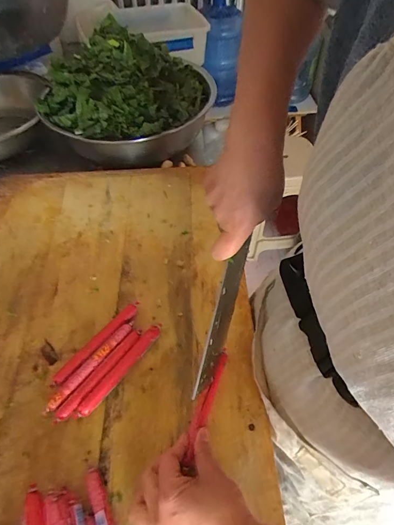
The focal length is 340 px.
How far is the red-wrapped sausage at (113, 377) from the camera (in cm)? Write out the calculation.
Opposite edges: (158, 327), (79, 416)
True size: about 15.1 cm
Apparent size = sqrt((158 - 79)^2 + (416 - 327)^2) = 119 px
Depth = focal length * true size / apparent size = 340 * 15.1 / 119 = 43.1 cm
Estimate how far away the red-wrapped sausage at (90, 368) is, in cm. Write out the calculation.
Opposite edges: (131, 321), (45, 411)
True size: about 16.0 cm
Apparent size = sqrt((131 - 45)^2 + (411 - 321)^2) = 124 px
Depth = focal length * true size / apparent size = 340 * 16.0 / 124 = 43.9 cm
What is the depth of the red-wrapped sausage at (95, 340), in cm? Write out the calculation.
Opposite edges: (53, 383), (136, 305)
True size: about 15.3 cm
Apparent size = sqrt((136 - 53)^2 + (383 - 305)^2) = 114 px
Depth = focal length * true size / apparent size = 340 * 15.3 / 114 = 45.6 cm
